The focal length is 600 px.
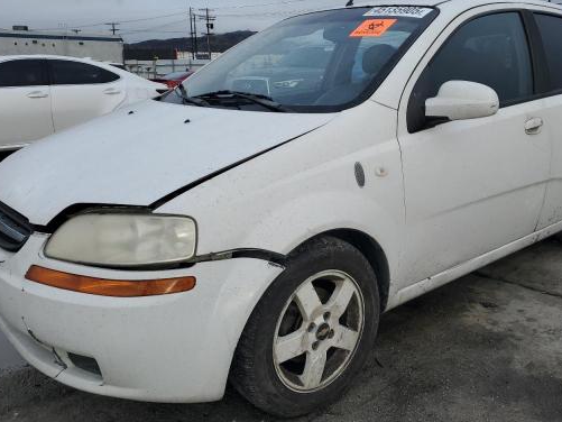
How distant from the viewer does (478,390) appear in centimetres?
246

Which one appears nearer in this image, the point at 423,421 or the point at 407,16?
the point at 423,421

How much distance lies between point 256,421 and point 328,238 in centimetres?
76

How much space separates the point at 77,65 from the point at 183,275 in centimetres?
701

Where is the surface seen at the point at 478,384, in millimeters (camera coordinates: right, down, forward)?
(834, 732, 2503)

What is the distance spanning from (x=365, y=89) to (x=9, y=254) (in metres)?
1.48

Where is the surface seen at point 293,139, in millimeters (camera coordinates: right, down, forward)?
(45, -257, 2162)

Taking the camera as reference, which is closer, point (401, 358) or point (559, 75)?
point (401, 358)

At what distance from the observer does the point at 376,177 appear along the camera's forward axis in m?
2.32

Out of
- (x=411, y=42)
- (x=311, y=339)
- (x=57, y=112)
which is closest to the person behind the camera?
(x=311, y=339)

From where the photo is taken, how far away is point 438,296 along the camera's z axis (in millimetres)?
3401

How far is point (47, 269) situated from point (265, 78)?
4.62 ft

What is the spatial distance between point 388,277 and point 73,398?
54.4 inches

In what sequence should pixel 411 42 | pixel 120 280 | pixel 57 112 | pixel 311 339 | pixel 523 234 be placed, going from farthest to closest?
pixel 57 112, pixel 523 234, pixel 411 42, pixel 311 339, pixel 120 280

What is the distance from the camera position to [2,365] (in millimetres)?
2791

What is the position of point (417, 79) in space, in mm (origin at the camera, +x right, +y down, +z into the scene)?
(584, -562, 2530)

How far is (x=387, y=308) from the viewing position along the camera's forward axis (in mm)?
2565

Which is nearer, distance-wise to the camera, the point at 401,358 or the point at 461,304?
the point at 401,358

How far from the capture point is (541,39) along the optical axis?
10.7 ft

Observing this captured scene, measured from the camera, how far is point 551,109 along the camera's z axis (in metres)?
3.15

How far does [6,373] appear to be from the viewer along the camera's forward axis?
2.72 m

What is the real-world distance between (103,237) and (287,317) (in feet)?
2.31

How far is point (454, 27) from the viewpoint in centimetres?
273
